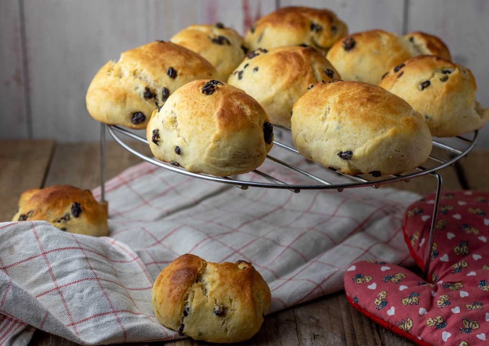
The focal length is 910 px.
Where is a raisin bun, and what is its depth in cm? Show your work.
Position in the image: (359, 129)
Edges: (292, 115), (430, 145)
Size in pixels = √((430 − 292)² + (145 − 115)²) = 141 px
True size ≈ 9.9 cm
Distance = focal length × true size / size in pixels = 910 × 9.9 / 141 = 63.9 cm
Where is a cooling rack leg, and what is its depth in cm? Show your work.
Position in the image: (432, 226)
Edges: (425, 280), (439, 174)
Size in pixels = √((439 − 425)² + (280 − 174)²) = 107 px
True size ≈ 8.1 cm
Distance = focal length × true size / size in pixels = 910 × 8.1 / 107 = 68.9 cm
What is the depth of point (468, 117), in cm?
71.1
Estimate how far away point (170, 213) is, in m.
0.84
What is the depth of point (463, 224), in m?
0.75
